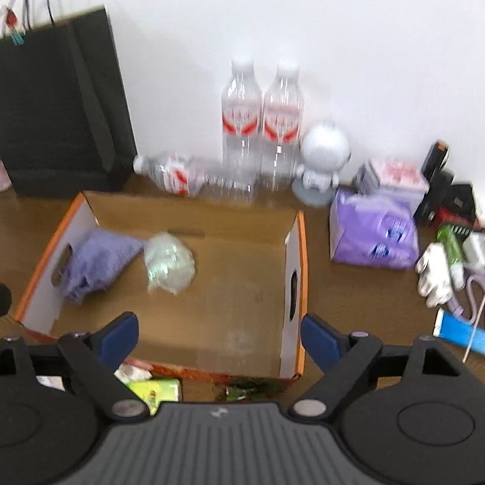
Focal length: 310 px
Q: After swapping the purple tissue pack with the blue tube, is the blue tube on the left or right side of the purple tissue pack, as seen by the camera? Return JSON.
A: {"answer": "left"}
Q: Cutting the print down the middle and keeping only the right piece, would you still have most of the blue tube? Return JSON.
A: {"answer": "yes"}
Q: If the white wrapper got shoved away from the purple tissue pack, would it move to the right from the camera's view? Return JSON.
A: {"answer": "no"}
